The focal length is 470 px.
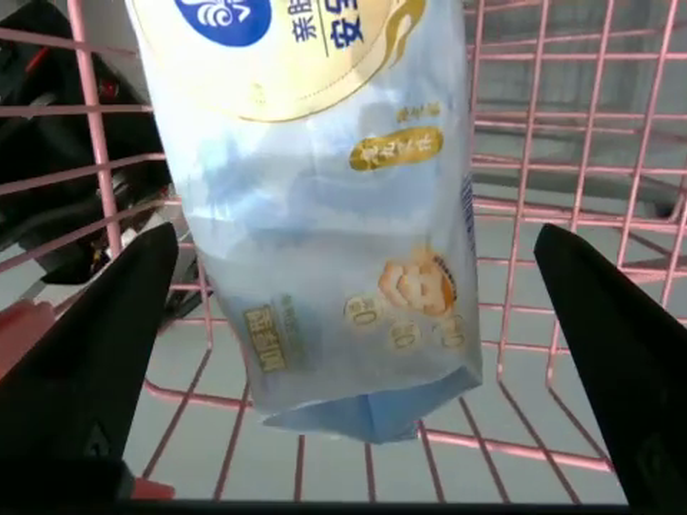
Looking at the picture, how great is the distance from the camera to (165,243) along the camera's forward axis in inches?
4.93

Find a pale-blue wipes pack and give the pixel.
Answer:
(334,215)

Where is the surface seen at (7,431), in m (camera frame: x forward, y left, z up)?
(0.070, 0.053, -0.027)

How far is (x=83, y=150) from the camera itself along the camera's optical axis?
69.9cm

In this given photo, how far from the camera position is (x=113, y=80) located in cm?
65.3

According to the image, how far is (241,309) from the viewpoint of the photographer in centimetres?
12.1

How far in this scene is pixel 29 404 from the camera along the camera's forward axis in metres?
0.076

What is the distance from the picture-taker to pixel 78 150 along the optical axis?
27.22 inches

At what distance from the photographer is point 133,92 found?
2.152 feet

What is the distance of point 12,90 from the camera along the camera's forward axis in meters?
0.686
